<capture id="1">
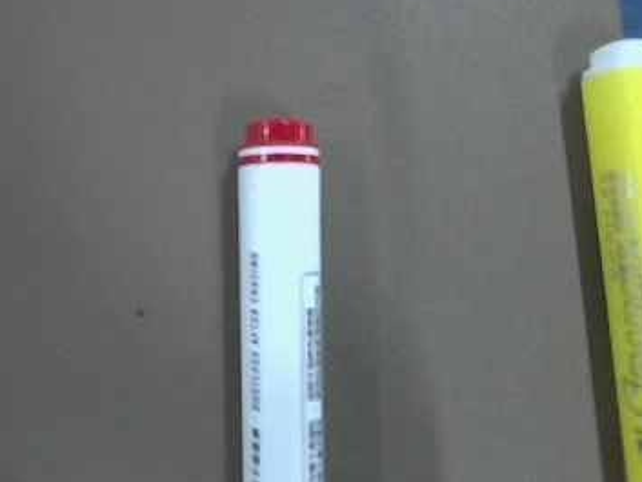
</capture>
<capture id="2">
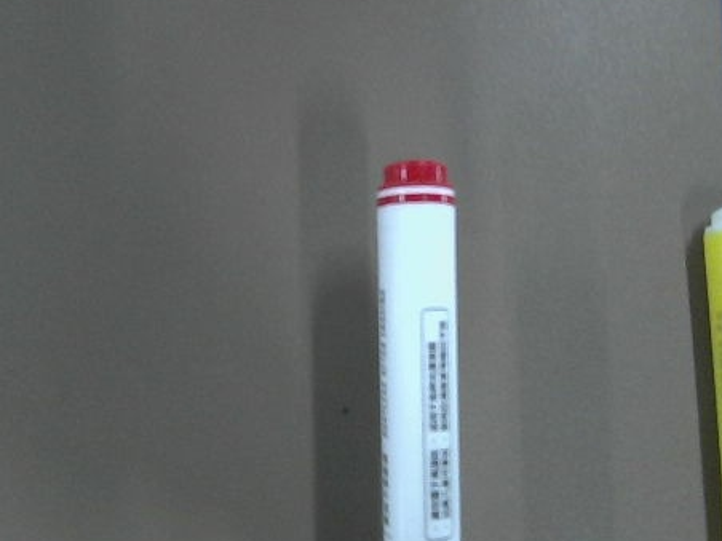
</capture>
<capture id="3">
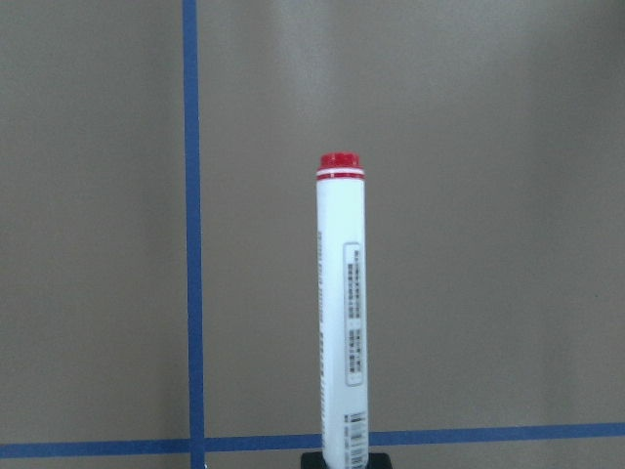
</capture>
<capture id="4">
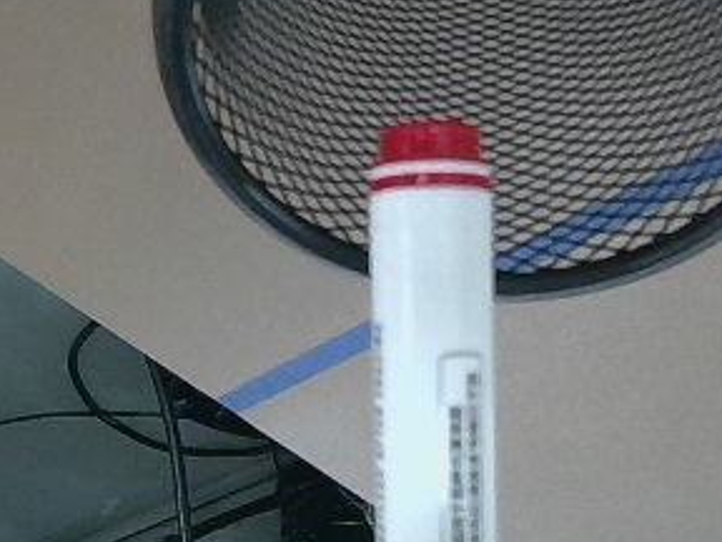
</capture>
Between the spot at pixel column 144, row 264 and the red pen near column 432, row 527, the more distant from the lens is the spot at pixel column 144, row 264.
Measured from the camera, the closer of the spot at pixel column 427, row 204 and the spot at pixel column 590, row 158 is the spot at pixel column 427, row 204.
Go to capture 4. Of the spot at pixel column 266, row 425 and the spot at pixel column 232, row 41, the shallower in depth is the spot at pixel column 232, row 41.
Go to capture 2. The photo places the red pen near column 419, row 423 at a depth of 5.2 in.
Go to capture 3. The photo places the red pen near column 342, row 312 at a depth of 5.2 in.
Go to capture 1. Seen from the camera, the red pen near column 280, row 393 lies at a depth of 6.0 in.
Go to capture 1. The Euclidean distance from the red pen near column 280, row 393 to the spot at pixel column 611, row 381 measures 2.7 in.
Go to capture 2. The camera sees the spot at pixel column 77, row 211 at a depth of 7.3 in.
